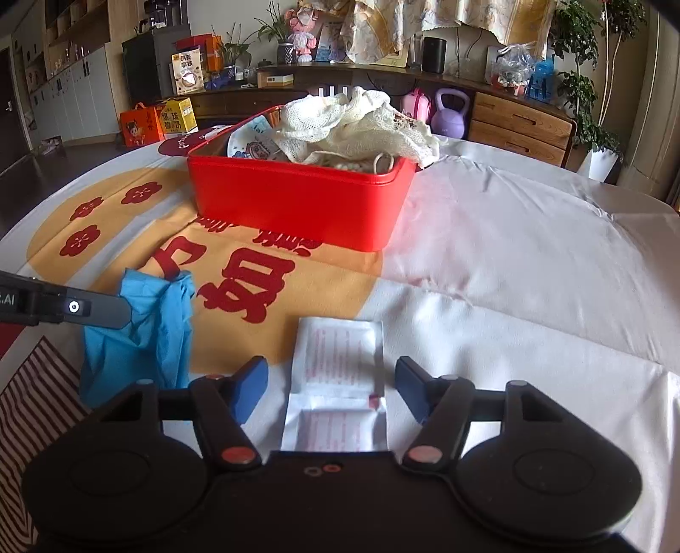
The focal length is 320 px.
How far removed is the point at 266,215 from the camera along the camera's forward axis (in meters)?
0.241

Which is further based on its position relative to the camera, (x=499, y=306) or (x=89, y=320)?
(x=499, y=306)

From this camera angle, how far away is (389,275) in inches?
8.46

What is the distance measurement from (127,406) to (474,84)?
5.504 ft

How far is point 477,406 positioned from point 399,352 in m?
0.086

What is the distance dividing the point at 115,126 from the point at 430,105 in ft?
8.390

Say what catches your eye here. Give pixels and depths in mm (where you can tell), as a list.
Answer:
- wooden sideboard (519, 120): 1102 mm
- white paper packet (341, 369): 161 mm
- purple kettlebell (452, 112): 1249 mm
- striped cloth (29, 403)

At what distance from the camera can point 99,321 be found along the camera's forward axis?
13.5cm

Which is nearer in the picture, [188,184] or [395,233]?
[395,233]

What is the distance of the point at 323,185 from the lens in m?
0.205

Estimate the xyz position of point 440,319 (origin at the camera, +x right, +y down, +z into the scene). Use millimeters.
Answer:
(62, 17, 178)

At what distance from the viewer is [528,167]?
0.382 metres

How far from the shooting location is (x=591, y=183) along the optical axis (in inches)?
14.41

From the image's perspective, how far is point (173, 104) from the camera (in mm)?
1568

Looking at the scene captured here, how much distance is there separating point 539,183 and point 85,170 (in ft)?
8.634

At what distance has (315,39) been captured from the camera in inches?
56.06

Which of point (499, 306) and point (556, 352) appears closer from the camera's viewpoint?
point (556, 352)

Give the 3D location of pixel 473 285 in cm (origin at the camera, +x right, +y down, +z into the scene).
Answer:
(9.9, -0.4, 20.9)
